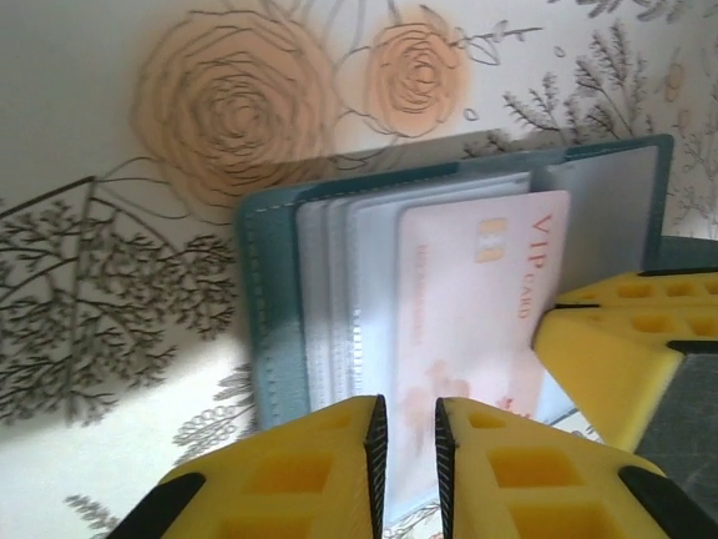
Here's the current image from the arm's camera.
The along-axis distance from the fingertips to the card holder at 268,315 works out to 0.017 m.
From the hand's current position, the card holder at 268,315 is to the left.
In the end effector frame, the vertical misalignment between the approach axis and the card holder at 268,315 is 0.012 m up.
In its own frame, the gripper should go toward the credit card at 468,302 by 0.015 m to the right and 0.002 m up.
